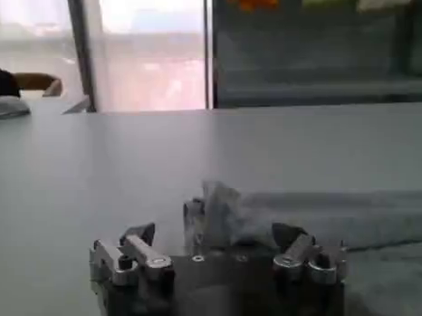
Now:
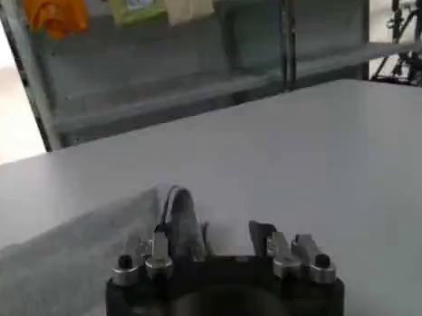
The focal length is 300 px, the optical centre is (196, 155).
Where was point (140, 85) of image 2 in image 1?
[295, 70]
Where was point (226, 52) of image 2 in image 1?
[396, 50]
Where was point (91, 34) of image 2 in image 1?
[261, 13]
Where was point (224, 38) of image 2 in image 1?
[397, 35]
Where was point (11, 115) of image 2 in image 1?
[167, 78]
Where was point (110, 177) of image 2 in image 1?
[344, 137]
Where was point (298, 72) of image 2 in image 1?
out of view
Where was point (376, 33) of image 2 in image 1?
out of view
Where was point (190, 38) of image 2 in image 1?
[359, 30]
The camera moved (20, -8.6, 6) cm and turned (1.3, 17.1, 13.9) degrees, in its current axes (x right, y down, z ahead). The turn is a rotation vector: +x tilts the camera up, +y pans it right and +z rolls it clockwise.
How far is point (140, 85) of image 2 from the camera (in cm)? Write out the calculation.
In image 1: (295, 70)
Lens distortion: small
With the camera's turn undone = (295, 70) rotated by (-1.3, -17.1, -13.9) degrees = (182, 71)
Shift in x = 182 − 140 = 42 px
Pixels from centre = 182 − 196 = -14 px
Depth = (focal length × move right − pixels from centre × move ahead) ÷ shift = (300 × 20 − (-14) × 6) ÷ 42 = (6000 − (-84)) ÷ 42 = 6084 ÷ 42 = 144.9 cm
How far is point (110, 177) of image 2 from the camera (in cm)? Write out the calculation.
In image 1: (344, 137)
Lens distortion: small
With the camera's turn undone = (344, 137) rotated by (-1.3, -17.1, -13.9) degrees = (238, 124)
Shift in x = 238 − 110 = 128 px
Pixels from centre = 238 − 196 = 42 px
Depth = (focal length × move right − pixels from centre × move ahead) ÷ shift = (300 × 20 − 42 × 6) ÷ 128 = (6000 − 252) ÷ 128 = 5748 ÷ 128 = 44.9 cm
